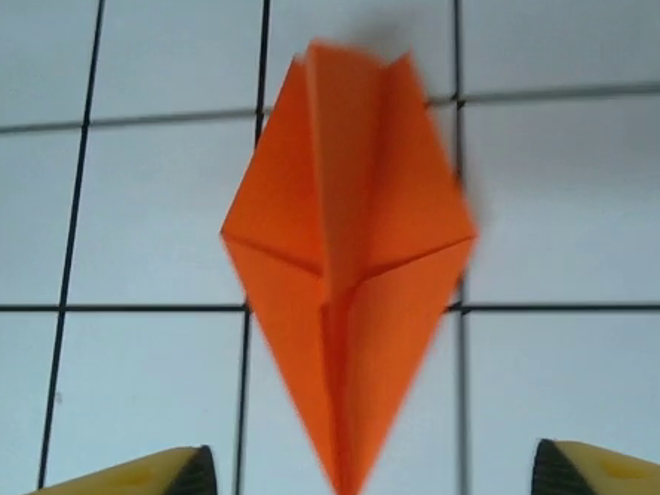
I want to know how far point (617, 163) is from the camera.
255 mm
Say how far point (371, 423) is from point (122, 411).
121 mm
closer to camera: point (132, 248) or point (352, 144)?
point (352, 144)
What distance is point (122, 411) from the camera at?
282 mm
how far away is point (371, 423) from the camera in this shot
253 mm
